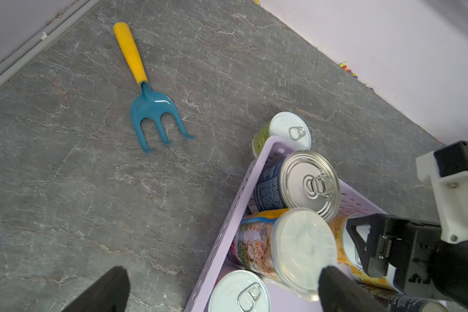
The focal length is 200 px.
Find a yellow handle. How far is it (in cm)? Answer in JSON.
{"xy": [121, 28], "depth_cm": 32.1}
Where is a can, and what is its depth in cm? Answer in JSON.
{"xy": [300, 182], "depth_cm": 23.2}
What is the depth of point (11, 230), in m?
0.231
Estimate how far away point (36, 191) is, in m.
0.248
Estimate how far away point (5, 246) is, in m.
0.226
